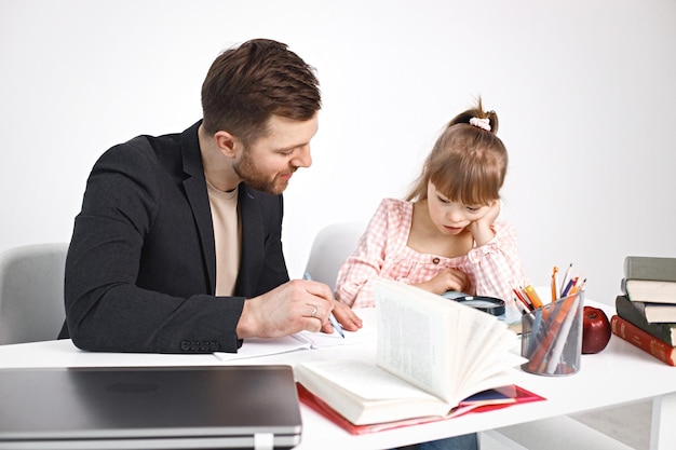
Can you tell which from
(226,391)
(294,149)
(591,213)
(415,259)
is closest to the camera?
(226,391)

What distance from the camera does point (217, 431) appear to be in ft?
3.42

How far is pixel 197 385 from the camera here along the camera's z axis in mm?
1215

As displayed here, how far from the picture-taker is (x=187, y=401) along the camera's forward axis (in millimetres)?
1142

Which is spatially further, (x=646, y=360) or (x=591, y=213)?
(x=591, y=213)

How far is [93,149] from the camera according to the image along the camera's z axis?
2.91 metres

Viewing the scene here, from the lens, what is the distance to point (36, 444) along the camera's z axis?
3.37 ft

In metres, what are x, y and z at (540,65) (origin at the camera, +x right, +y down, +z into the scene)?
(0.94, -0.74, 3.84)

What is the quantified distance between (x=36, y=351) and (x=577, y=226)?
312cm

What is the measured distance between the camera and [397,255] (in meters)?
2.12

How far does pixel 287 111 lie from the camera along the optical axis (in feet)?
5.65

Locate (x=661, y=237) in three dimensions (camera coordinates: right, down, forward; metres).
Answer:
(1.68, 0.07, 4.29)

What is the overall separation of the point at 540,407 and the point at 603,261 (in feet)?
10.1

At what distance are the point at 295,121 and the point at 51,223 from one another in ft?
4.81

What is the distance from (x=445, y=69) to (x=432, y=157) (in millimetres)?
1614

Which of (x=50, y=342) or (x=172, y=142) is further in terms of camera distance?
(x=172, y=142)

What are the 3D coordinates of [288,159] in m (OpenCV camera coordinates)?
(-0.11, -0.14, 1.79)

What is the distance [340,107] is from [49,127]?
1.14 m

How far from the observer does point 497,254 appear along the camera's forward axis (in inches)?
77.9

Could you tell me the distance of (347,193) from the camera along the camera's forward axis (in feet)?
11.2

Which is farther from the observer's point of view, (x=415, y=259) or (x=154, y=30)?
(x=154, y=30)

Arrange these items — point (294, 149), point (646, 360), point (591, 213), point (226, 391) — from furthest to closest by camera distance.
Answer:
point (591, 213) > point (294, 149) > point (646, 360) > point (226, 391)

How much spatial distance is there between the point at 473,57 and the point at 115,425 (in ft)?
9.62
